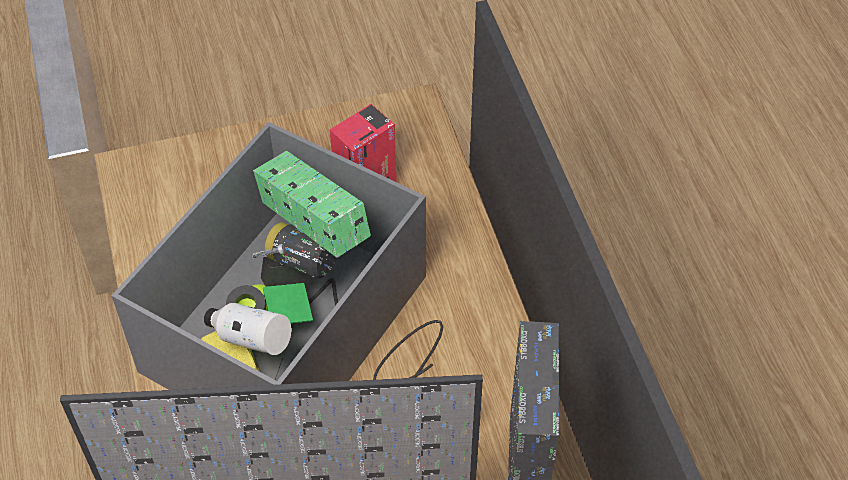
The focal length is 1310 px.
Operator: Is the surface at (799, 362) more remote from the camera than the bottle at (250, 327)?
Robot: yes
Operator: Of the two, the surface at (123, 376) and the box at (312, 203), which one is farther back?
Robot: surface at (123, 376)
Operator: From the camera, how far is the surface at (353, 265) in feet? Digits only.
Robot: 7.3
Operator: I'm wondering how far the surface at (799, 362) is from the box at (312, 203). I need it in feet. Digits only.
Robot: 5.4
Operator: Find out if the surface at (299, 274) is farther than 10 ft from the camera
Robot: no
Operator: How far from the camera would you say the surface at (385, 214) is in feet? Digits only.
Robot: 7.0
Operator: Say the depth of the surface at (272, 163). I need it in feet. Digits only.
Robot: 6.9
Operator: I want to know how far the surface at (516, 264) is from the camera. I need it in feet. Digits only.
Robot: 8.3
